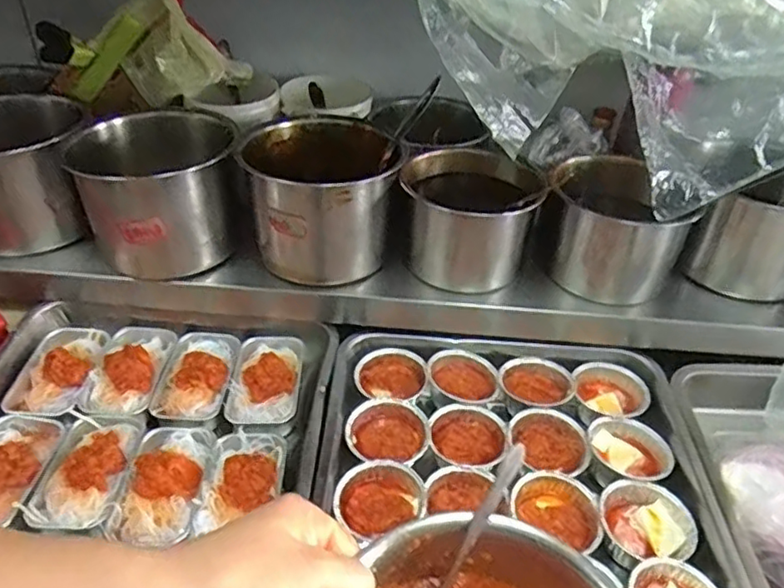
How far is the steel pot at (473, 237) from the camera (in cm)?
69.6
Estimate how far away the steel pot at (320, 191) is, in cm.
69.2
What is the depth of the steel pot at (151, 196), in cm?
69.9
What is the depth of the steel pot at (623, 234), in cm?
70.0
